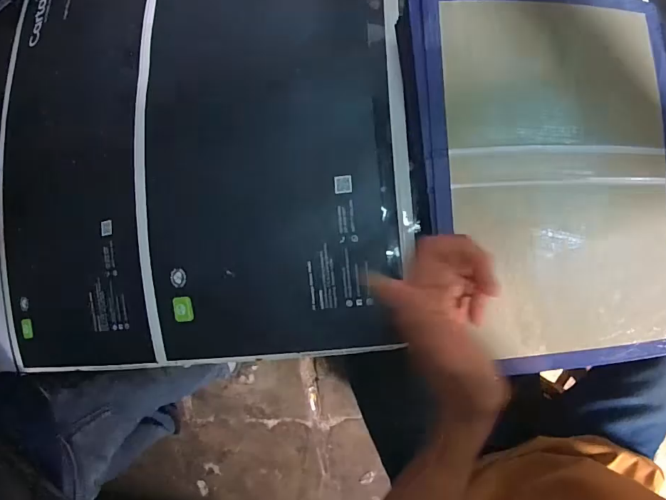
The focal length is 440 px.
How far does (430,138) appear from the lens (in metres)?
0.315

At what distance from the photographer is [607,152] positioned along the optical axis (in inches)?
11.07

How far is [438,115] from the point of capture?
31.2 cm

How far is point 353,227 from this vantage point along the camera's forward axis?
41.2cm

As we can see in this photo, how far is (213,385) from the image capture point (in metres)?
1.356

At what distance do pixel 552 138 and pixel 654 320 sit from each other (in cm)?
17.0

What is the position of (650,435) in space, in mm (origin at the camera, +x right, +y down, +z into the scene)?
(390, 232, 404)

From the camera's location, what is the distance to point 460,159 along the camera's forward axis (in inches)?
12.13

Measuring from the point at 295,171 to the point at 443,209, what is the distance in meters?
0.167

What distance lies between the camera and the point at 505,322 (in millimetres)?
298

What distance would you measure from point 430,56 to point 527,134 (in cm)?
9.6

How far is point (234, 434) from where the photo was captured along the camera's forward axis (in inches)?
53.81

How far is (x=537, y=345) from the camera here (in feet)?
0.963

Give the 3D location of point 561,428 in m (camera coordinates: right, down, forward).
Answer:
(0.276, 0.221, 0.454)

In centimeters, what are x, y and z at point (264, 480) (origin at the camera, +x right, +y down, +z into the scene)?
(-27.6, 77.5, 135.9)
